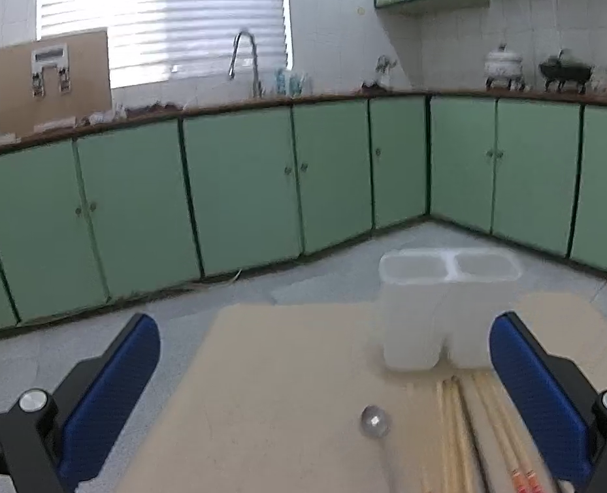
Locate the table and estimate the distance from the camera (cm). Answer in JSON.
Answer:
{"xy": [259, 463], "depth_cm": 32.4}

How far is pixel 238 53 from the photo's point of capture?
1.994m

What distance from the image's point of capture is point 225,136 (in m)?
1.569

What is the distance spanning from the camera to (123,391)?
0.310ft

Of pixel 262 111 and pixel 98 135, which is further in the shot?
pixel 262 111

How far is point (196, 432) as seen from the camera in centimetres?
36.2

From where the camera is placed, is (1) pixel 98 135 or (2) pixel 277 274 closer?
(1) pixel 98 135

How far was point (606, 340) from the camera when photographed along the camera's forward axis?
1.294 feet

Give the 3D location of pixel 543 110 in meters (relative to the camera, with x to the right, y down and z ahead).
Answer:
(1.059, -0.580, 1.468)

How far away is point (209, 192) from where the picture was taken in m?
1.609

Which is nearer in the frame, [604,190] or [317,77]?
[604,190]

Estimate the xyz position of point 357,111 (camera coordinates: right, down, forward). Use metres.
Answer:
(0.258, -0.643, 1.839)

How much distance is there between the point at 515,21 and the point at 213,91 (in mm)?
1841

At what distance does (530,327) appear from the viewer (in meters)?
0.459

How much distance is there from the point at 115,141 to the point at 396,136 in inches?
54.88

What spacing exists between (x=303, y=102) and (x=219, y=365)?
4.777ft

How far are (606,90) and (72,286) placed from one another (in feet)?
7.719

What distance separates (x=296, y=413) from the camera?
384 mm
